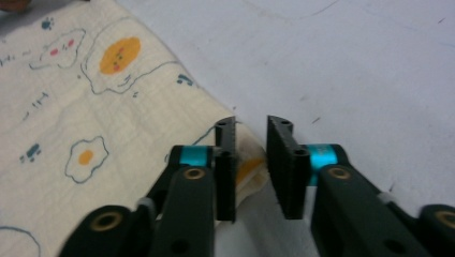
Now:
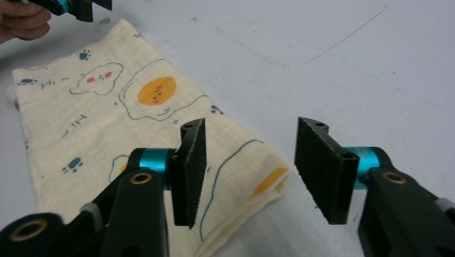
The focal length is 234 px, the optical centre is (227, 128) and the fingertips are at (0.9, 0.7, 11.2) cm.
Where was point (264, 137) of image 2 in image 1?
[243, 114]
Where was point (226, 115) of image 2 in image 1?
[201, 87]
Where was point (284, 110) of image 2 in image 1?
[283, 80]
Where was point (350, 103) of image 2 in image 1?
[372, 67]
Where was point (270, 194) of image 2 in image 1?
[246, 188]
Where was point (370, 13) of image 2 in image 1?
out of view
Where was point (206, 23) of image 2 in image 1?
out of view
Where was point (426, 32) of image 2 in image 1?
out of view
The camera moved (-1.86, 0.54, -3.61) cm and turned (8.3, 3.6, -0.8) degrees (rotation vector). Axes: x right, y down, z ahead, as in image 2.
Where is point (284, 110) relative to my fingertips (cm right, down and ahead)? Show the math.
In image 1: (283, 80)
Lens distortion: small
Without the rotation = (283, 80) rotated by (-8.3, -3.6, 0.8) degrees = (267, 116)
Disparity in x = 267 - 284 = -17 px
Pixels from centre = 267 - 227 = 40 px
Depth = (focal length · move right - pixels from centre · move ahead) / disparity = (234 · (-1.86) - 40 · (-3.61)) / (-17) = (-435.24 - (-144.4)) / (-17) = -290.84 / (-17) = 17.1 cm
Right of the camera = (x - centre x) · depth / focal length = (284 - 227) · 17.1 / 234 = 4.2 cm
Down from the camera = (y - centre y) · depth / focal length = (110 - 128) · 17.1 / 234 = -1.3 cm
From the fingertips = (right, down, depth) - fingertips = (4.2, -1.3, 17.1) - (0.9, 0.7, 11.2) = (3.3, -2.0, 5.9) cm
Is that point where the fingertips would close? no
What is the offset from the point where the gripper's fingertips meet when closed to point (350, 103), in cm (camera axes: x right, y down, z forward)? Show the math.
In image 1: (372, 67)
Lens distortion: small
Without the rotation = (372, 67) rotated by (-8.3, -3.6, 0.8) degrees = (350, 105)
Disparity in y = 105 - 103 = 2 px, too small to triangulate
Depth by eye ≈ 16.4 cm
Right of the camera = (x - centre x) · depth / focal length = (350 - 227) · 16.4 / 234 = 8.6 cm
Down from the camera = (y - centre y) · depth / focal length = (103 - 128) · 16.4 / 234 = -1.8 cm
From the fingertips = (right, down, depth) - fingertips = (8.6, -1.8, 16.4) - (0.9, 0.7, 11.2) = (7.7, -2.5, 5.2) cm
Is that point where the fingertips would close? no
